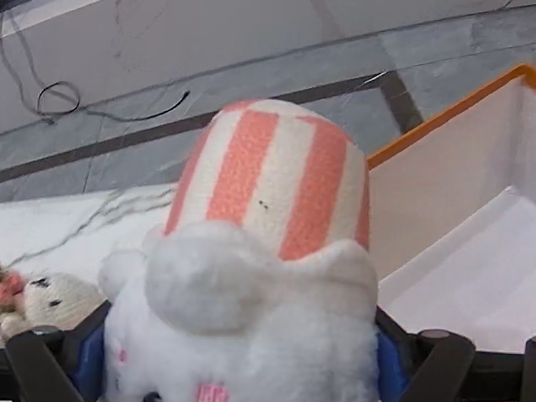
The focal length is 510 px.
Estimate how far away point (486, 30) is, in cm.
120.4
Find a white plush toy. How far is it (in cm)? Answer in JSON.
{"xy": [240, 325], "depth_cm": 9.1}
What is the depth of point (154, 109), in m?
1.32
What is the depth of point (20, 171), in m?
1.30
